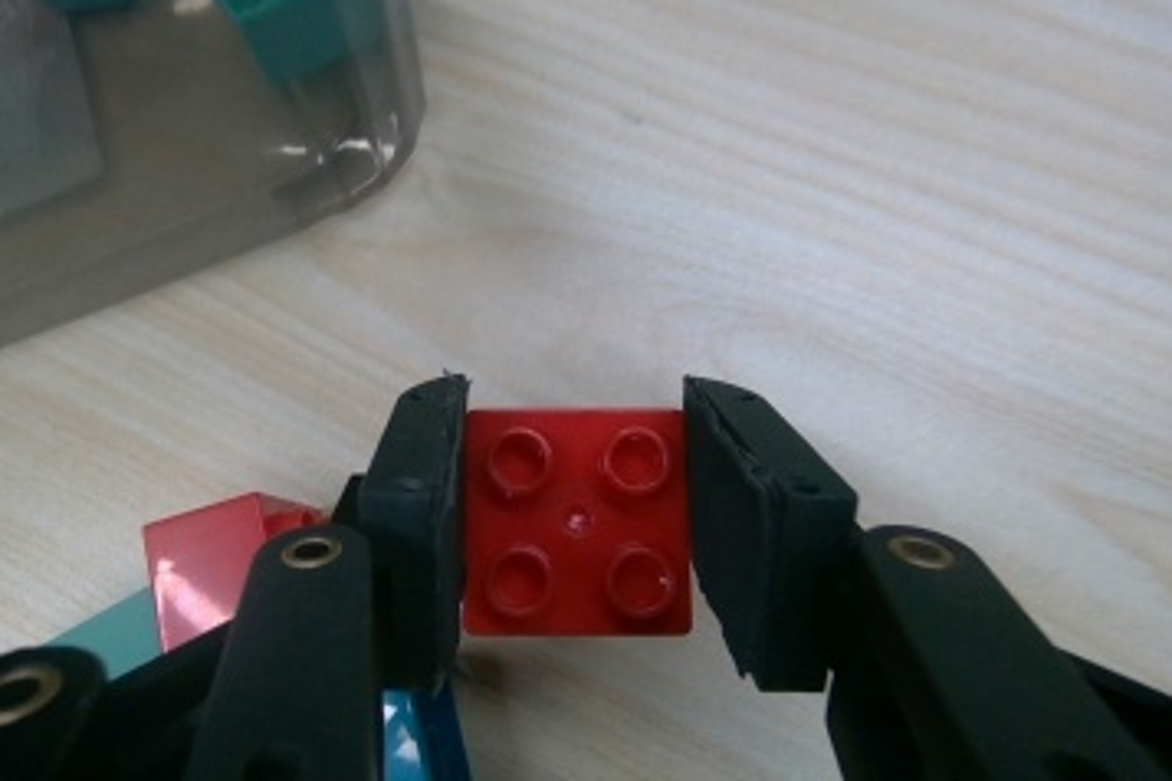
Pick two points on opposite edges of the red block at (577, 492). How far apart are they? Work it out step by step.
Physical span ≈ 2.9 cm
Opposite edges: (577, 411), (577, 634)
Span in the image = 634 - 411 = 223 px
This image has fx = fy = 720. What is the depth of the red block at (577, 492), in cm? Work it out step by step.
Depth = focal length * physical span / span in the image = 720 * 2.9 / 223 = 9.4 cm
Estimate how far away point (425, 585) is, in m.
0.073
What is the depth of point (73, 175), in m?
0.162
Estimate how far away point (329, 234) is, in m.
0.157
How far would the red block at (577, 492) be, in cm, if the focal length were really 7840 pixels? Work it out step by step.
Depth = focal length * physical span / span in the image = 7840 * 2.9 / 223 = 102.0 cm
